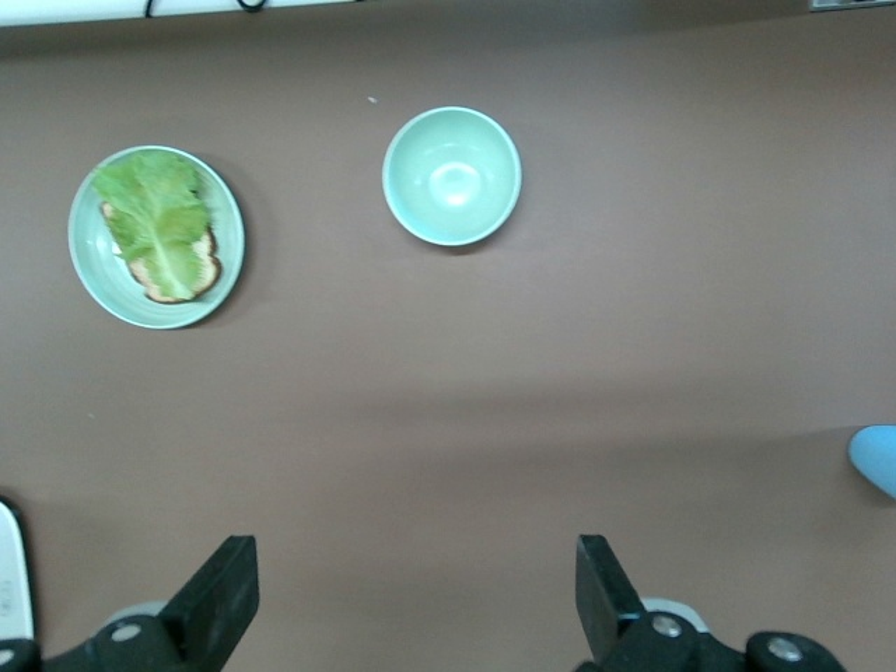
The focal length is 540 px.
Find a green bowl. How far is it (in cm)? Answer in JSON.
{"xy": [452, 171], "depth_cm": 57.0}
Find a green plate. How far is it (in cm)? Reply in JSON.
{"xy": [104, 273], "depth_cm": 61.2}
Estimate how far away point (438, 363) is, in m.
0.606
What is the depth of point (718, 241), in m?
0.572
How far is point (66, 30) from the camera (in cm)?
60.0
